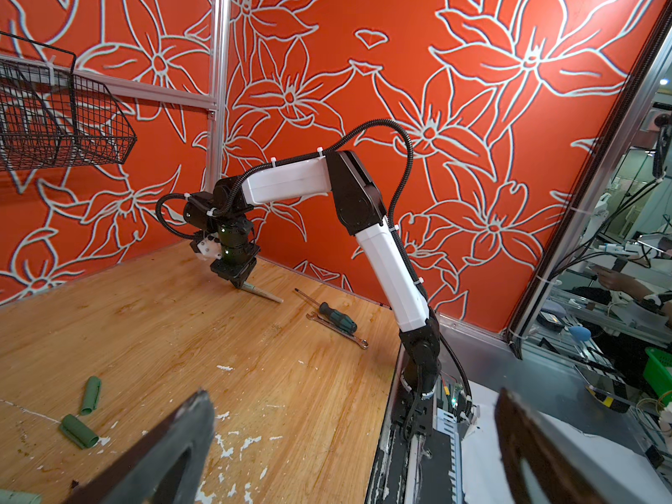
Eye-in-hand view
**Range to the point at <654, 56>? Give it in centimeters. Number only.**
50.5

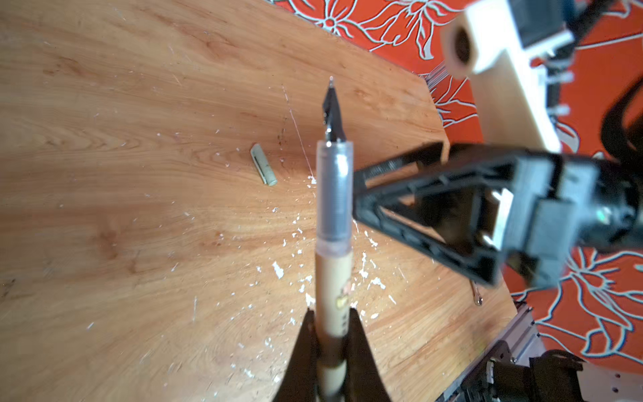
**Range to the point at <456, 33>? Give it in centimeters. Number only.**
13.9

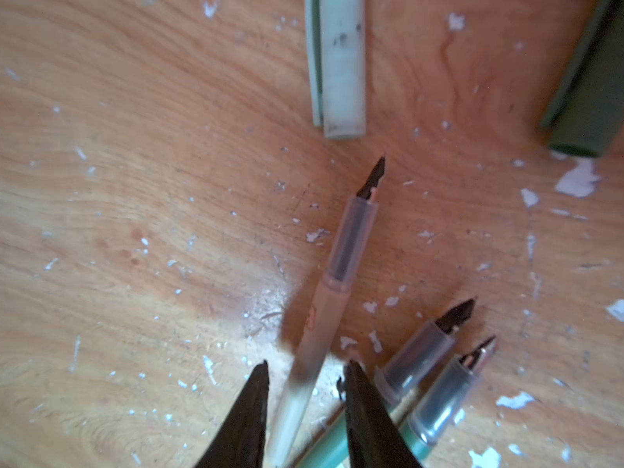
**Range to the point at <14, 135>? Give it in centimeters. Number only.**
10.9

